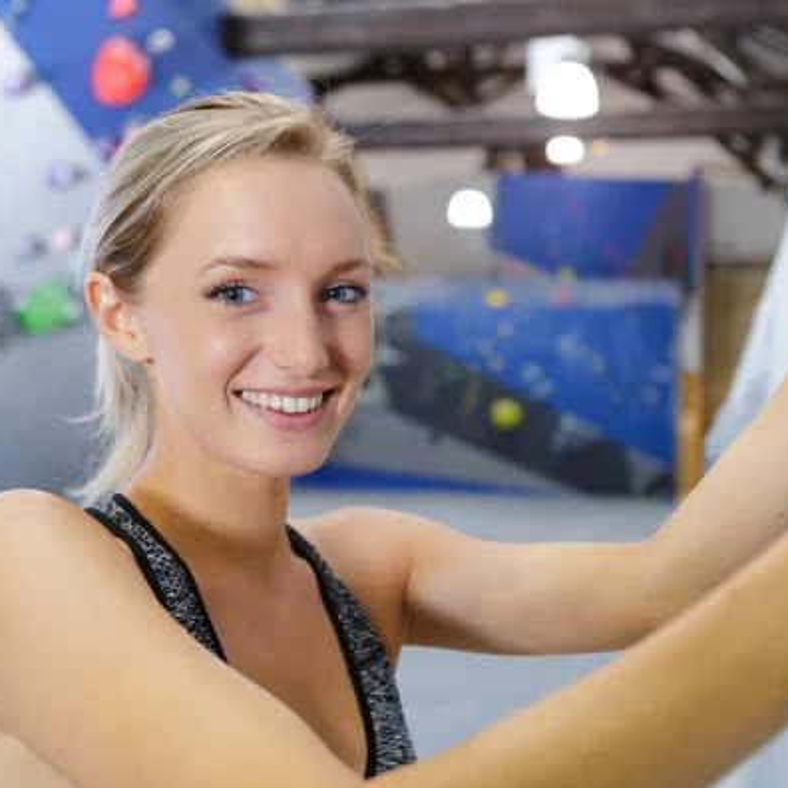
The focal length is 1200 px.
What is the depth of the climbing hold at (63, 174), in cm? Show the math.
Opposite edges: (44, 175), (88, 175)
Actual size: about 14.7 cm
Size in the image = 88 - 44 = 44 px
Distance = focal length * actual size / size in the image = 1200 * 14.7 / 44 = 400.9 cm
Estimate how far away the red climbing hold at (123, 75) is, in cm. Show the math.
Opposite edges: (118, 34), (118, 107)
Actual size: about 24.4 cm
Size in the image = 107 - 34 = 73 px
Distance = focal length * actual size / size in the image = 1200 * 24.4 / 73 = 401.1 cm
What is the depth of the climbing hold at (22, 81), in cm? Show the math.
Opposite edges: (0, 92), (37, 74)
Actual size: about 13.7 cm
Size in the image = sqrt((37 - 0)^2 + (92 - 74)^2) = 41 px
Distance = focal length * actual size / size in the image = 1200 * 13.7 / 41 = 401.0 cm
